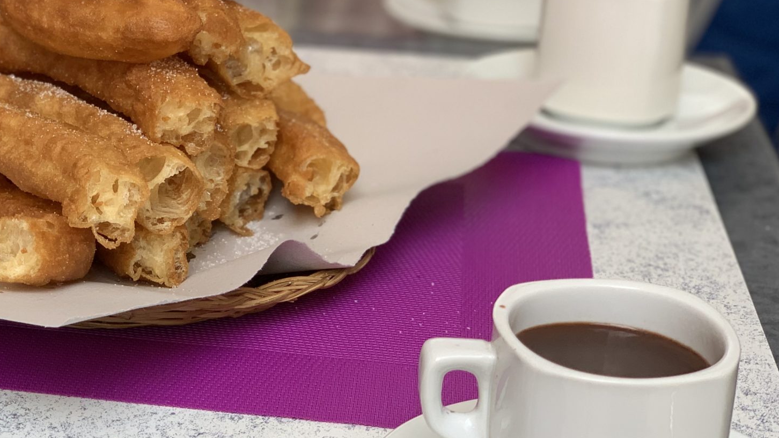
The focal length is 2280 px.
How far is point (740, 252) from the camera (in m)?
0.835
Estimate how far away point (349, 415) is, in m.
0.711
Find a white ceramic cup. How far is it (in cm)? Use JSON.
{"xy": [592, 432], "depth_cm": 60.4}
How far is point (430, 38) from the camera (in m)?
1.107
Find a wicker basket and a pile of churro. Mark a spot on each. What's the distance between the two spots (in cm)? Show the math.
Wicker basket: at (229, 302), depth ≈ 74.7 cm
Pile of churro: at (96, 110), depth ≈ 76.1 cm
Gap in the image plane ≈ 7.7 cm
Depth gap = 76.1 - 74.7 = 1.4 cm
Total distance = sqrt(gap in the image plane^2 + depth gap^2) = sqrt(7.7^2 + 1.4^2) = 7.8 cm
